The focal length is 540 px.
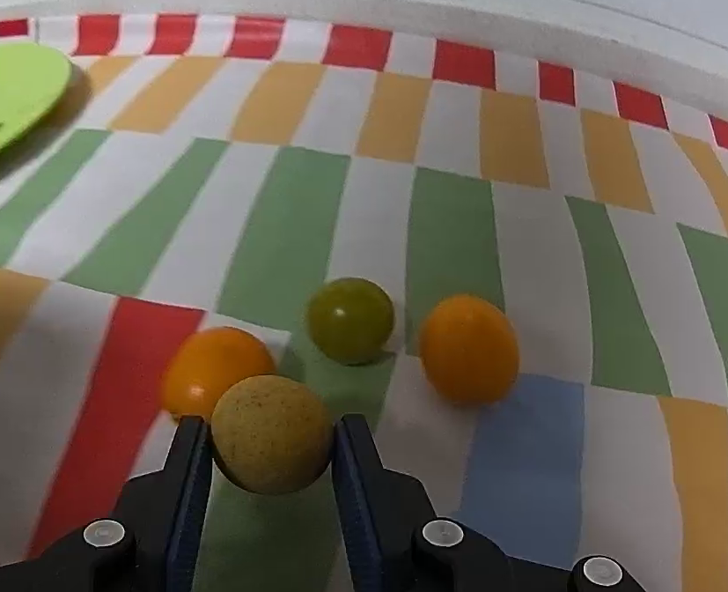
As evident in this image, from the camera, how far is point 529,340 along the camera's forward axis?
0.648 ft

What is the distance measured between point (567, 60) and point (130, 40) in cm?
32.8

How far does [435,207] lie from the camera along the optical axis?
0.246 meters

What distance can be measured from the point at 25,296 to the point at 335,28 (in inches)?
10.98

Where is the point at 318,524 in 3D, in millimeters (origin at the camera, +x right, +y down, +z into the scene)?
(-11, 65, 144)

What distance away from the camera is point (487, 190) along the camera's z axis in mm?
258

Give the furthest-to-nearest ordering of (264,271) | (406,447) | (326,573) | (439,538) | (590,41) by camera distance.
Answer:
(590,41), (264,271), (406,447), (326,573), (439,538)

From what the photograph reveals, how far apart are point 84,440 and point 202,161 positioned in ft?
0.510

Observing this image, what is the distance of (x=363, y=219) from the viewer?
23.4cm

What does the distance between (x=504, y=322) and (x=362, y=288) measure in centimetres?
4.7

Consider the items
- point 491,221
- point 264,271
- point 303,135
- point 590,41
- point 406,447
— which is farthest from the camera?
point 590,41

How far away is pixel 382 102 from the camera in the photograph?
31.0 centimetres

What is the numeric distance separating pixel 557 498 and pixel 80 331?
0.175 meters

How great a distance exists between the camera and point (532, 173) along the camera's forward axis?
273mm

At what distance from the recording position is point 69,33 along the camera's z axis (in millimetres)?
358

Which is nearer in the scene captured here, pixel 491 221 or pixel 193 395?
pixel 193 395

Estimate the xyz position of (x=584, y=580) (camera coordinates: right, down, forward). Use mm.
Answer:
(35, 42, 69)

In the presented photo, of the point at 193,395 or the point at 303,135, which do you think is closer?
the point at 193,395

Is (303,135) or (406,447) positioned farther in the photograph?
(303,135)

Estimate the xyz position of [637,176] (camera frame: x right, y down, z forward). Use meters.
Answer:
(0.163, -0.067, 0.285)

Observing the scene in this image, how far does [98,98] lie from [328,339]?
246mm

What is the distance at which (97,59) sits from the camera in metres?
0.345

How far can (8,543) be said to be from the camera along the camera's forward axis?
0.123 metres
